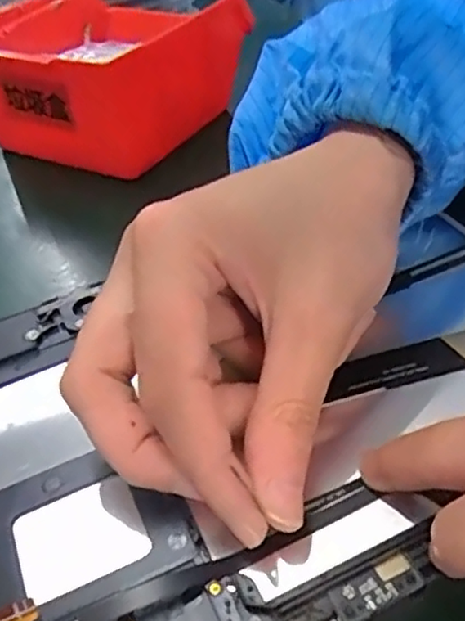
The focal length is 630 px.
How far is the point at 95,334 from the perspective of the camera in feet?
0.559

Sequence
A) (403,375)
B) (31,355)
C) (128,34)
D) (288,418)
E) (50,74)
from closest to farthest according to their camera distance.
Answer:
(288,418) → (403,375) → (31,355) → (50,74) → (128,34)

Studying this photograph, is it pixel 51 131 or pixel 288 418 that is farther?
pixel 51 131

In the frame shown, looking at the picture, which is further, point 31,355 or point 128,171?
point 128,171

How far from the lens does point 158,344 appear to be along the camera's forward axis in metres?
0.151

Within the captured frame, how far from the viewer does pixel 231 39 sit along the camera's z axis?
377 millimetres

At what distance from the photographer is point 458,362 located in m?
0.195

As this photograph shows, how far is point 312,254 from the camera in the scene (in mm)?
168

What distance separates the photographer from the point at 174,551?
159mm

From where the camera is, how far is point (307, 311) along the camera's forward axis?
16.5 centimetres

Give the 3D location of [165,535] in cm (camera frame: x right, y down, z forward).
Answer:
(-1.7, 5.8, 16.3)

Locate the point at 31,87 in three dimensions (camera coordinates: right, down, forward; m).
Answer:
(-0.110, -0.121, 0.347)

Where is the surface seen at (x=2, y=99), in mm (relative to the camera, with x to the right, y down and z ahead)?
(-131, -120, 363)

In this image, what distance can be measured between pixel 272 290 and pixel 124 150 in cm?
20.9

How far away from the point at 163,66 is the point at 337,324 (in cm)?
22.6

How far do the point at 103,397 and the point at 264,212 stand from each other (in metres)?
0.064

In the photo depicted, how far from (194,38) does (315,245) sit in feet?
0.746

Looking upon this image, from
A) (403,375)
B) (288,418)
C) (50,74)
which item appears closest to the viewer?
(288,418)

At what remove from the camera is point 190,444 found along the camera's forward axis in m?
0.149

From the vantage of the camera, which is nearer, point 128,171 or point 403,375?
point 403,375

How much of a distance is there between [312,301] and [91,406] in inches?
2.53

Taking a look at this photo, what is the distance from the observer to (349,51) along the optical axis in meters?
0.210
